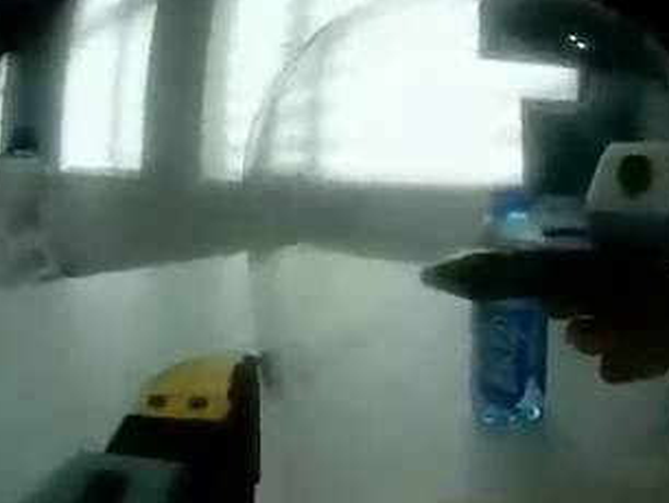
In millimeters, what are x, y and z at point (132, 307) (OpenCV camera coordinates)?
(-353, 103, 738)

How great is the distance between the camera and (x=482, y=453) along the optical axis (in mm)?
337

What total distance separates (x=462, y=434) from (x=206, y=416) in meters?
0.328

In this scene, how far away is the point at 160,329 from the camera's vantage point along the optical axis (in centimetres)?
64.8

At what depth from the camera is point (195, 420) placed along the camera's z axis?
0.094 meters

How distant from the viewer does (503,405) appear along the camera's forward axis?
1.201 ft

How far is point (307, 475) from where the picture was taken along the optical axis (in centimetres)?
32.8

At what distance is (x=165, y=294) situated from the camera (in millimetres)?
831

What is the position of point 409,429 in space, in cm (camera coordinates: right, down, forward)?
(5.7, 15.9, 38.8)

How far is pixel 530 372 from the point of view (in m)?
0.354

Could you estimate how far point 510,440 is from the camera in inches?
13.67

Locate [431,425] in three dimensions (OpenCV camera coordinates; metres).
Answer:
(0.078, 0.158, 0.392)

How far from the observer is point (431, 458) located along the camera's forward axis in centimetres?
34.1

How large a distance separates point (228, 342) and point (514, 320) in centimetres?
39.5
